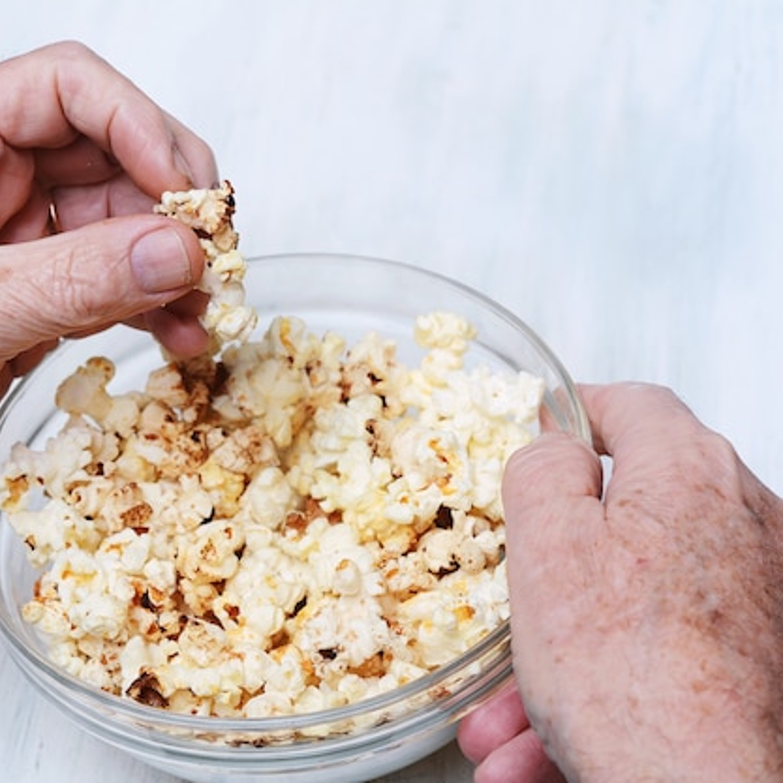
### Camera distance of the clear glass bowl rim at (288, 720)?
58.5 cm.

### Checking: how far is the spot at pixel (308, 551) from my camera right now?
65.5 cm.

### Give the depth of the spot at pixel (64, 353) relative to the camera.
72.2 cm.

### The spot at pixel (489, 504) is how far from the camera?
64.7 cm.

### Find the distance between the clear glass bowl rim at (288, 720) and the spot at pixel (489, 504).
10.8 cm.

